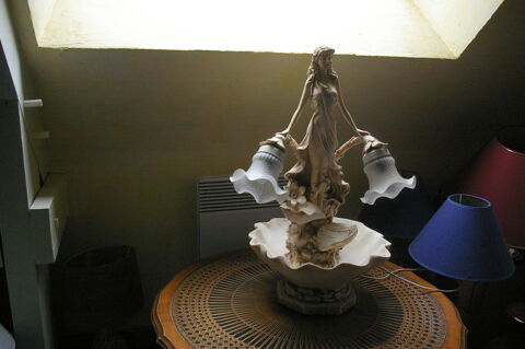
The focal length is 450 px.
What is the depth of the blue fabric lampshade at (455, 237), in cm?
111.6
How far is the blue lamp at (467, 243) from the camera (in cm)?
111.6
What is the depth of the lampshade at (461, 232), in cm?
111.6
